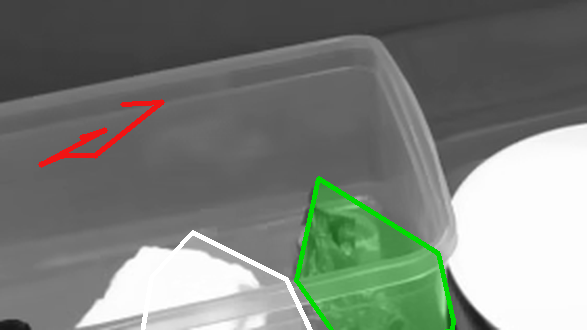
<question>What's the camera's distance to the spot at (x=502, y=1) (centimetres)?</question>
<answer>59.7 cm</answer>
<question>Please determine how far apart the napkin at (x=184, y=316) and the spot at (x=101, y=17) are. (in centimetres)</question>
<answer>44.9 cm</answer>
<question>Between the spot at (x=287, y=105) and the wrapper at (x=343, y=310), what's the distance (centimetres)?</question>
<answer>17.2 cm</answer>
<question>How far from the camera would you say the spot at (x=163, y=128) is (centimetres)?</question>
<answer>36.9 cm</answer>
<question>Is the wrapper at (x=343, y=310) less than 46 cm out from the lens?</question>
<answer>Yes</answer>
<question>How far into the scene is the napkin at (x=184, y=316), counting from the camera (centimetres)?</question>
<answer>20.8 cm</answer>
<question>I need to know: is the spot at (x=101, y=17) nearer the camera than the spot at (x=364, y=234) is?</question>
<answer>No</answer>
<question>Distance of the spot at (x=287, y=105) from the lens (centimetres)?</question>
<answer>36.2 cm</answer>
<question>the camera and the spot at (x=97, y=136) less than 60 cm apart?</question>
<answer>Yes</answer>
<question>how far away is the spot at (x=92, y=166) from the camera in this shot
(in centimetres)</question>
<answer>38.1 cm</answer>
